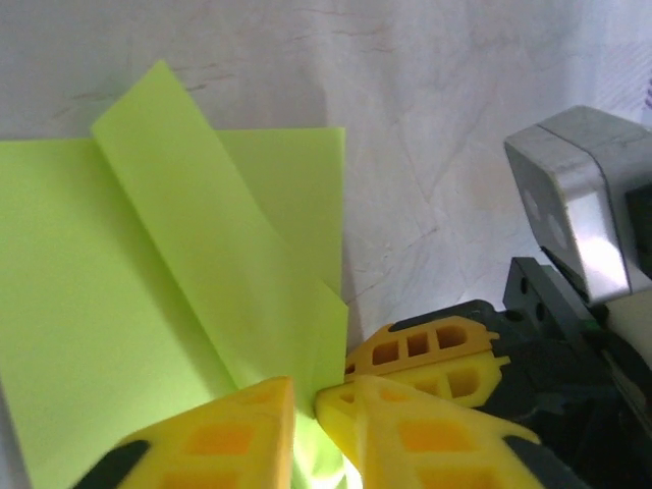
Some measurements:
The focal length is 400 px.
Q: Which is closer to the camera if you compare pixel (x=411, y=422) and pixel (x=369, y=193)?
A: pixel (x=411, y=422)
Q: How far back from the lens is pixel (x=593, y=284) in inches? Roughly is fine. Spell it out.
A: four inches
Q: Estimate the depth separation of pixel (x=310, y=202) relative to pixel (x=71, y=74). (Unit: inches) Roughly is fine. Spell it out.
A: two inches
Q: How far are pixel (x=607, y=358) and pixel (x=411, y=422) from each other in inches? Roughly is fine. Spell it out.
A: three inches
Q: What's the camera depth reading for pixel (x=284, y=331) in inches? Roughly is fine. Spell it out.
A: five inches
